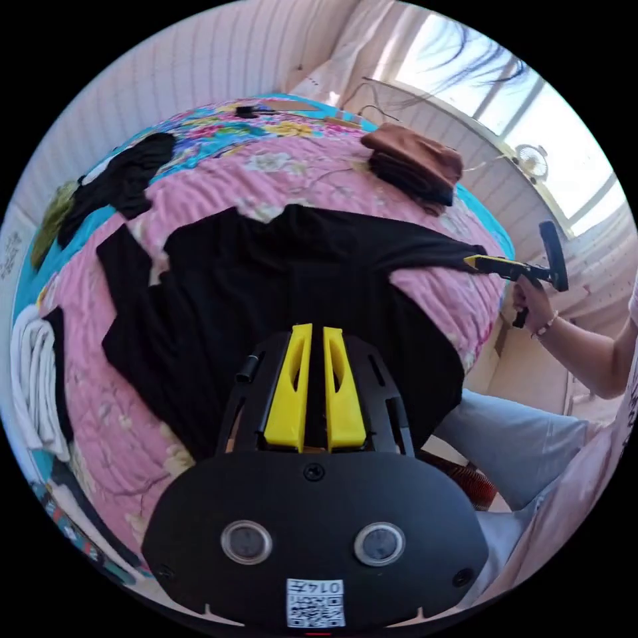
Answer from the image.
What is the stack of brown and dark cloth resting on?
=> It is resting on the bed, on top of the pink floral bedding.
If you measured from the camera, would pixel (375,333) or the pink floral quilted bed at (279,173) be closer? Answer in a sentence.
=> The nearer one is pixel (375,333).
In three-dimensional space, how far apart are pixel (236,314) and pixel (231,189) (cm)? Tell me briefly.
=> About 33.2 cm.
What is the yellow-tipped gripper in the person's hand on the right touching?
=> Its tips appear to be touching the end of a sleeve of the black garment.
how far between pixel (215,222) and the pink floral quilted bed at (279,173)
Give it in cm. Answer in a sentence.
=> My estimate is 24.5 cm.
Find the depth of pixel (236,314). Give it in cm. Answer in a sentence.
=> Its depth is about 28.8 cm.
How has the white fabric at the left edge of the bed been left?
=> Folded
